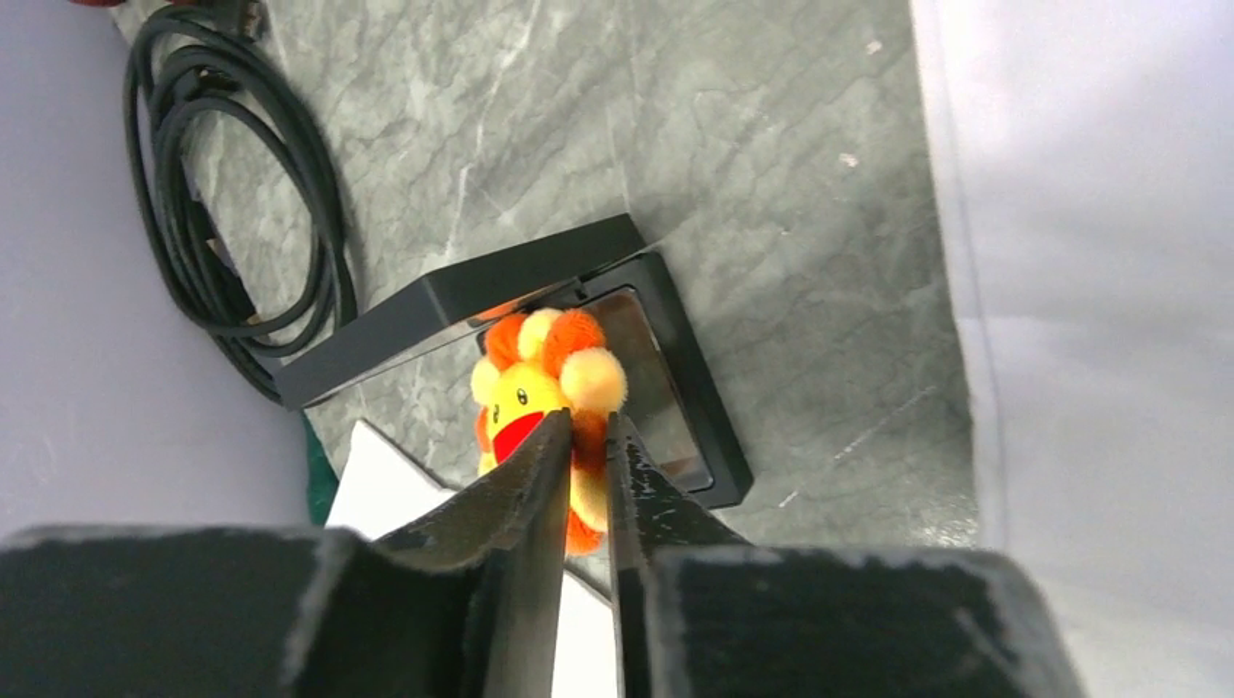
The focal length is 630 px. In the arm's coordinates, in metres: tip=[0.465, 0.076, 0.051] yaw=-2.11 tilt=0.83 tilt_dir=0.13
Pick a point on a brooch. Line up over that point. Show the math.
Brooch: pixel (531, 393)
Spot straight below the gripper: (650, 395)
Gap right in the picture ≈ -0.014 m
Gap up in the picture ≈ 0.007 m
Picture right, in the arm's axes = (cos(yaw), sin(yaw)) = (cos(-2.11), sin(-2.11)) = (-0.513, -0.858)
Picture up, in the arm's axes = (-sin(yaw), cos(yaw)) = (0.858, -0.513)
Move = gap right · picture right + gap up · picture up = -0.014 · (-0.513, -0.858) + 0.007 · (0.858, -0.513) = (0.013, 0.008) m
Goal = tip + move = (0.465, 0.076) + (0.013, 0.008) = (0.478, 0.084) m
Distance to move = √(0.013² + 0.008²) = 0.015 m
Already lined up (within 0.02 m)? 0.015 < 0.02, so yes
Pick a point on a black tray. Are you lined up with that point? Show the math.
Black tray: pixel (437, 313)
Spot straight below the gripper: (650, 395)
Gap right in the picture ≈ -0.005 m
Gap up in the picture ≈ 0.033 m
Picture right, in the arm's axes = (cos(yaw), sin(yaw)) = (cos(-2.11), sin(-2.11)) = (-0.513, -0.858)
Picture up, in the arm's axes = (-sin(yaw), cos(yaw)) = (0.858, -0.513)
Move = gap right · picture right + gap up · picture up = -0.005 · (-0.513, -0.858) + 0.033 · (0.858, -0.513) = (0.031, -0.013) m
Goal = tip + move = (0.465, 0.076) + (0.031, -0.013) = (0.496, 0.063) m
Distance to move = √(0.031² + (-0.013)²) = 0.034 m
Lined up (within 0.02 m)? 0.034 ≥ 0.02, so no
